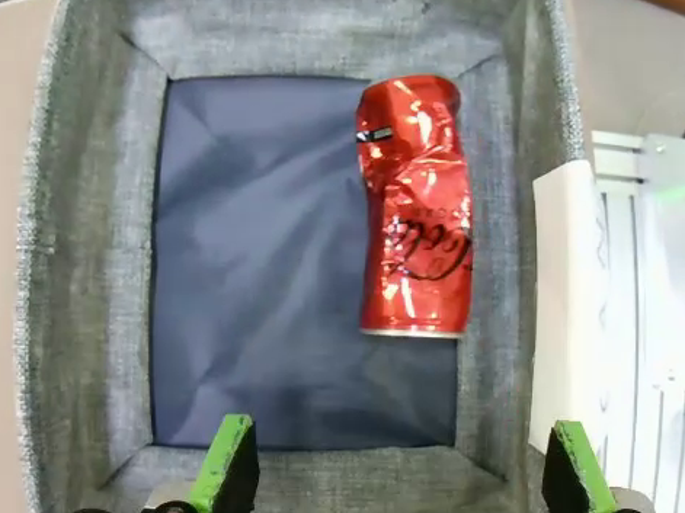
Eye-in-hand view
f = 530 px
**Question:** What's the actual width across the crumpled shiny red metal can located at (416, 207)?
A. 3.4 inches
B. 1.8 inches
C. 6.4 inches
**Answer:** B

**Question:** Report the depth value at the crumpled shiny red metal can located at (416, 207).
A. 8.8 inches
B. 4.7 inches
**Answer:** A

